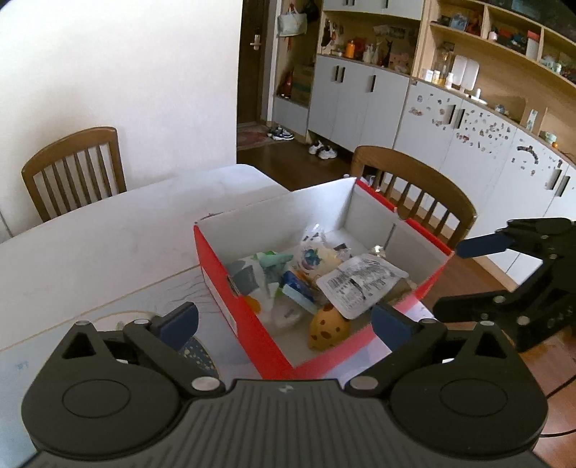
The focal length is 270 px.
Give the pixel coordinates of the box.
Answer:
(382, 219)

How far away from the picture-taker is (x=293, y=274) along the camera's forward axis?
326 mm

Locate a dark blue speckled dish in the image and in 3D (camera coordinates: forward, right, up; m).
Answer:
(200, 356), at (0.282, -0.099, -0.139)

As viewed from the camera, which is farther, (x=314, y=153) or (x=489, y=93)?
(x=314, y=153)

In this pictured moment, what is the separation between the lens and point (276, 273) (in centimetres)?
33.1

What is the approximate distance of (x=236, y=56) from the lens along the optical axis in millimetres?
987

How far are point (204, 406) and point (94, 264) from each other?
0.43m

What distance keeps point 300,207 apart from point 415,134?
5.218 ft

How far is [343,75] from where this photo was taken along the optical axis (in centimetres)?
181.8

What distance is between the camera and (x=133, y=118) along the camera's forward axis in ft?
2.94

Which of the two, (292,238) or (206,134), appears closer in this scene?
(292,238)

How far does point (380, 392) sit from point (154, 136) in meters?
1.20

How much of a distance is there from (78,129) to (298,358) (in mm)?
1127

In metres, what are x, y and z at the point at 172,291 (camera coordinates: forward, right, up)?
(0.345, -0.156, -0.075)

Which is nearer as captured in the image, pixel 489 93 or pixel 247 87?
pixel 489 93

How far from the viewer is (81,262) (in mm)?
355

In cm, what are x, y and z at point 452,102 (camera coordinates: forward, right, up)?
(122.8, 100.5, 81.6)

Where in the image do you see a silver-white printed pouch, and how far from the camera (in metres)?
(362, 284), 0.282 metres

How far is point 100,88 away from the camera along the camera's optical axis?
0.74 metres

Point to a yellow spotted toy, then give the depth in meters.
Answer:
[328,329], 0.263 meters

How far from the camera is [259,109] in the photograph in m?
2.73
